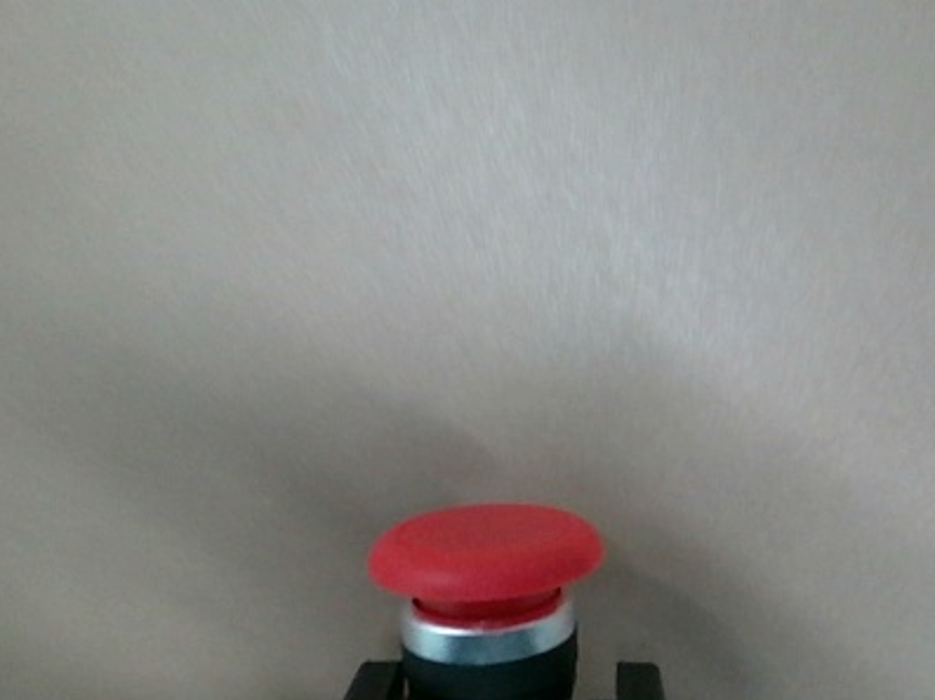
Measure the red button at (486, 564) for me, longest side. In cm, please. Round it.
About 4cm.
how far away is the red button at (486, 564) from the camera in this shot
In cm, please. Round it.
About 14cm.
